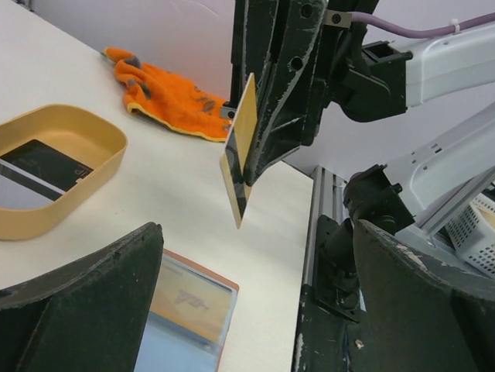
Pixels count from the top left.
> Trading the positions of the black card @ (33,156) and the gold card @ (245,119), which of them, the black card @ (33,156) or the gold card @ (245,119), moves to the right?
the black card
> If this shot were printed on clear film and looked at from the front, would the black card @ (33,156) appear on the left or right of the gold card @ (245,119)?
left
